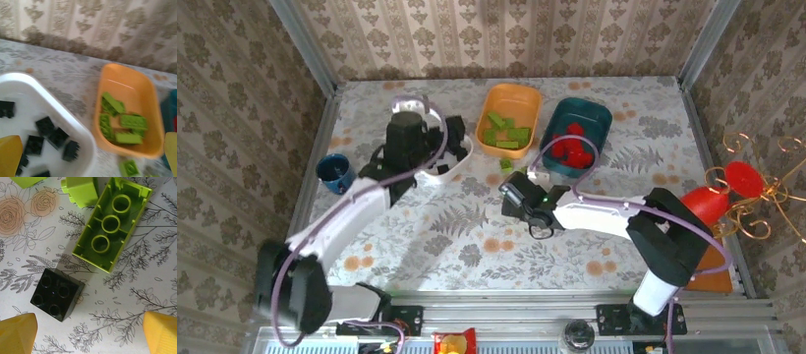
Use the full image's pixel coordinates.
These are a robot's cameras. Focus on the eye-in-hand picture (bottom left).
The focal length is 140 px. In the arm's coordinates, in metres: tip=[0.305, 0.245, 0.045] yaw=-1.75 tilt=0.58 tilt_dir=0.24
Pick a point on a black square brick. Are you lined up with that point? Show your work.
Black square brick: at (57, 294)
Spot straight below the gripper: (99, 310)
Gap right in the image: about -0.027 m
Gap up in the image: about 0.015 m
Image right, in the arm's axes = (cos(yaw), sin(yaw)) = (cos(-1.75), sin(-1.75)) = (-0.178, -0.984)
Image up, in the arm's axes = (-sin(yaw), cos(yaw)) = (0.984, -0.178)
Move = gap right * image right + gap up * image up = -0.027 * (-0.178, -0.984) + 0.015 * (0.984, -0.178) = (0.020, 0.024) m
Target = tip + move = (0.305, 0.245) + (0.020, 0.024) = (0.325, 0.269) m
Distance to move = sqrt(0.020^2 + 0.024^2) = 0.031 m
Lined up (within 0.02 m)? 0.031 >= 0.02, so no
